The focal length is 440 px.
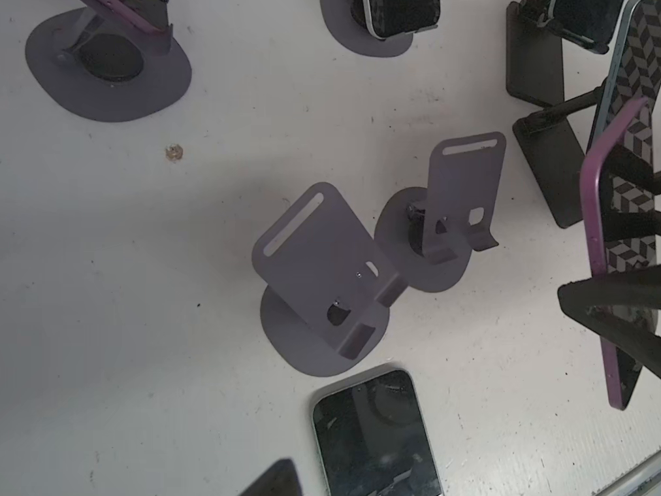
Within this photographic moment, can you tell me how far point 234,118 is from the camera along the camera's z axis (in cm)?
36.6

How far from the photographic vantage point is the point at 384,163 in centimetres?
37.6

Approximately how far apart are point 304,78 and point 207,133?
8.7 cm

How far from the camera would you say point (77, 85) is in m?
0.354

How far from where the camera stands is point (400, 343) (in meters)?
0.341

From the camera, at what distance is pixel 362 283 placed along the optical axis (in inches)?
10.92

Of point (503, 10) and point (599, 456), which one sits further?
point (503, 10)

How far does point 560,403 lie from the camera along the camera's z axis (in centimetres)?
34.5

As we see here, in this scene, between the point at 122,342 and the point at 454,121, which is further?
the point at 454,121

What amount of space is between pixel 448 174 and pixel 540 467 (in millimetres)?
238

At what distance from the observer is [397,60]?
40.5 cm

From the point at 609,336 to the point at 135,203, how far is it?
0.988 ft

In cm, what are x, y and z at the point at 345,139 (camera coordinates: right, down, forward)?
(1.6, -8.4, 37.6)

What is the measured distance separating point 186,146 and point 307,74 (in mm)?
108

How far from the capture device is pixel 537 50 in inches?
17.06

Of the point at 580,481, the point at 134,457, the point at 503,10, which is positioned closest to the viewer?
the point at 134,457

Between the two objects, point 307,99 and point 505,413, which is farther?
point 307,99

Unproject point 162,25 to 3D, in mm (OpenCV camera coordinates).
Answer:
(-95, -128, 310)

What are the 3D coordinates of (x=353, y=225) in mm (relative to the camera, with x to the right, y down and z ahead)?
(16, -12, 267)

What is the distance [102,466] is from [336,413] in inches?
4.94

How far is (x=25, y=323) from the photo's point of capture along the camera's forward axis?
1.043 ft

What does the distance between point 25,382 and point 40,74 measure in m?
0.178

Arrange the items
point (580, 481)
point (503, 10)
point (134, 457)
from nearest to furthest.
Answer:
point (134, 457)
point (580, 481)
point (503, 10)
